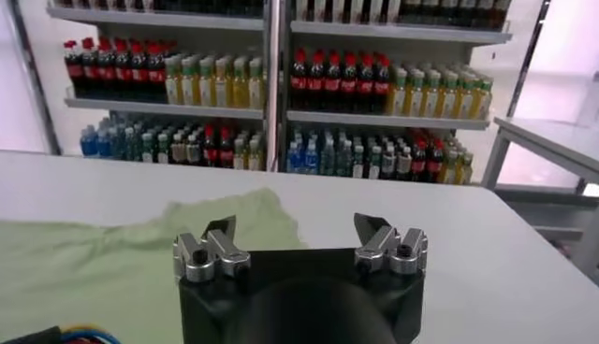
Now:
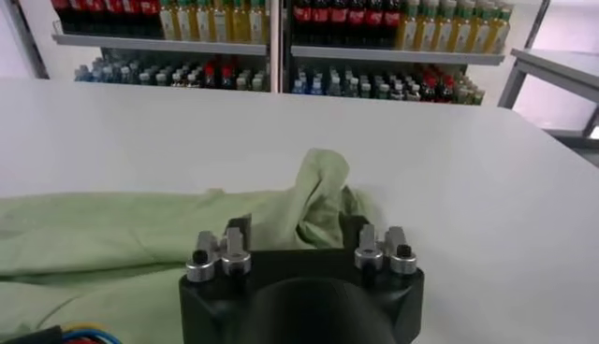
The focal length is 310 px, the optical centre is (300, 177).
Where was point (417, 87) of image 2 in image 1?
[409, 149]
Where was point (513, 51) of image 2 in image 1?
[496, 120]
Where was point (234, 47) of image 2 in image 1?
[233, 111]
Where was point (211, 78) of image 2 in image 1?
[210, 140]
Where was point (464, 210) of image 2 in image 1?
[436, 314]
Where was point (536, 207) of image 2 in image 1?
[508, 309]
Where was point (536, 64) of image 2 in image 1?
[518, 134]
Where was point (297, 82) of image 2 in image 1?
[292, 144]
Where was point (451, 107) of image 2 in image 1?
[432, 188]
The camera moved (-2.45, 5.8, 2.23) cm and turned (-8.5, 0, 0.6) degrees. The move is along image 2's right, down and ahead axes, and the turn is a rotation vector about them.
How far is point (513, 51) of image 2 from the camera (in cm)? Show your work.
In image 1: (496, 120)
Lens distortion: small
With the camera's turn undone = (496, 120) rotated by (8.5, 0, -0.6) degrees = (503, 69)
Shift in y = 69 - 51 = 18 px
Pixels from centre = 69 - 177 = -108 px
Depth = (focal length · move down - pixels from centre · move ahead) / shift = (310 · 5.8 - (-108) · 2.23) / 18 = (1798 - (-240.84)) / 18 = 2038.84 / 18 = 113.3 cm
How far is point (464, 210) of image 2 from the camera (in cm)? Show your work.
In image 1: (436, 314)
Lens distortion: small
With the camera's turn undone = (436, 314) rotated by (8.5, 0, -0.6) degrees = (430, 261)
Shift in y = 261 - 210 = 51 px
Pixels from centre = 261 - 177 = 84 px
Depth = (focal length · move down - pixels from centre · move ahead) / shift = (310 · 5.8 - 84 · 2.23) / 51 = (1798 - 187.32) / 51 = 1610.68 / 51 = 31.6 cm
